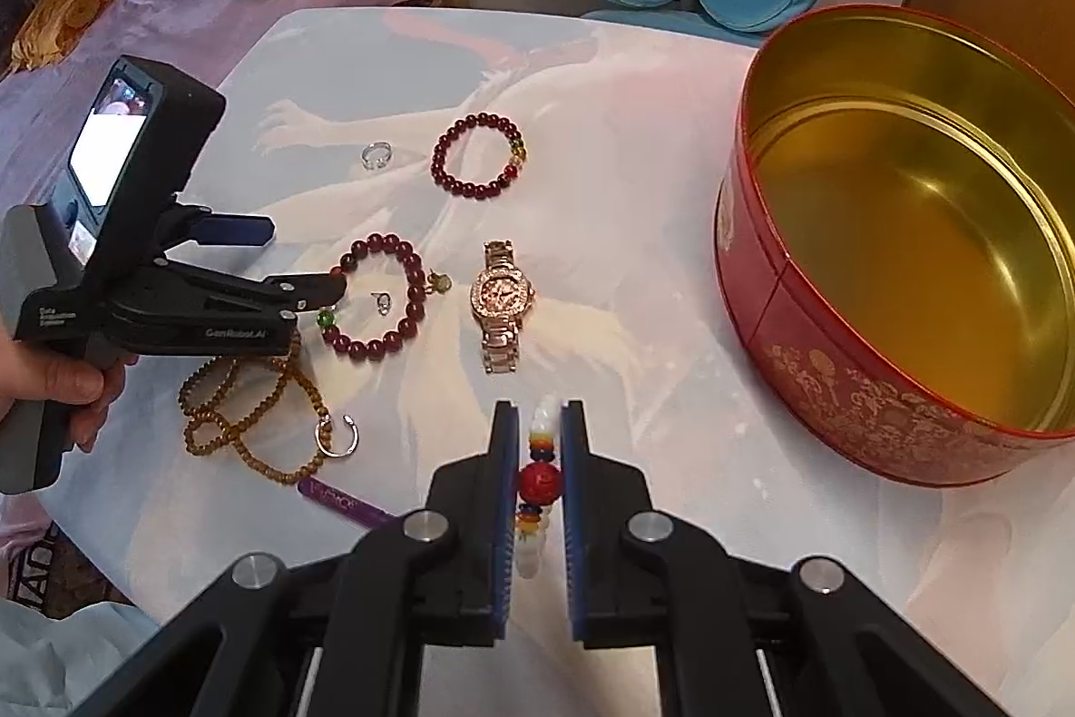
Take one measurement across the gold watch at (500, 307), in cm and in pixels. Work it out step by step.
Real size ≈ 2.9 cm
Edges: (472, 307), (530, 307)
Size in the image = 530 - 472 = 58 px
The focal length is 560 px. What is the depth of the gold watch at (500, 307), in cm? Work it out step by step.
Depth = focal length * real size / size in the image = 560 * 2.9 / 58 = 28.0 cm
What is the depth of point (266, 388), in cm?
27.1
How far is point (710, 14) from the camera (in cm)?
84.6
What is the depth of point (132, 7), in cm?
111.6
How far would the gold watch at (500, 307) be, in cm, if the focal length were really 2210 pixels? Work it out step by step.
Depth = focal length * real size / size in the image = 2210 * 2.9 / 58 = 110.5 cm
